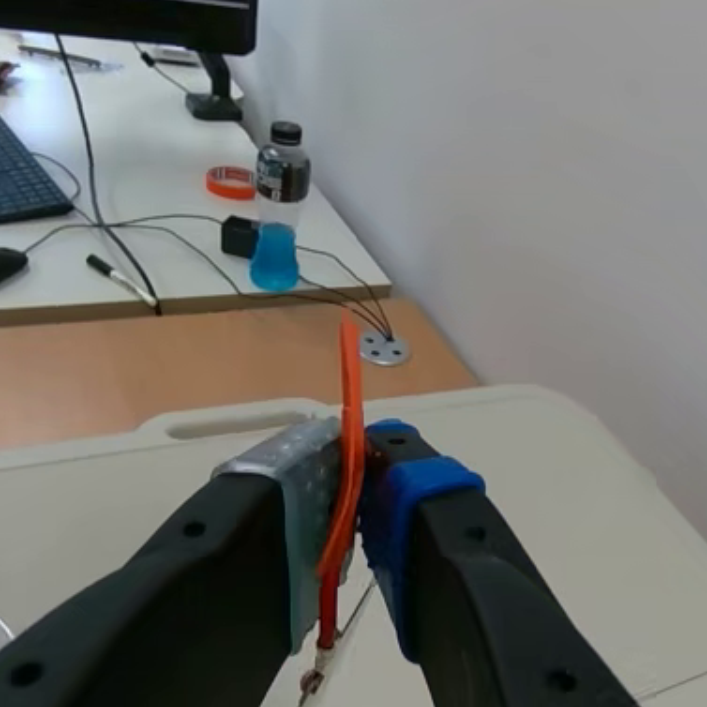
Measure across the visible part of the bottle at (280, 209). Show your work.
Actual span ≈ 22.3 cm
Edge pixels: (276, 291), (286, 123)
Apparent span = √((286 - 276)² + (291 - 123)²) = 168 px
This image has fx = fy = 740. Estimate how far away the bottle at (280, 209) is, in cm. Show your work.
Distance = focal length · actual span / apparent span = 740 · 22.3 / 168 = 98.2 cm
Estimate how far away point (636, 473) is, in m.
0.542
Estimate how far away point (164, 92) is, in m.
1.488
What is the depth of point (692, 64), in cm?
61.8
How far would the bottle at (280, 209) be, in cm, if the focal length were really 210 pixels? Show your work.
Distance = focal length · actual span / apparent span = 210 · 22.3 / 168 = 27.9 cm
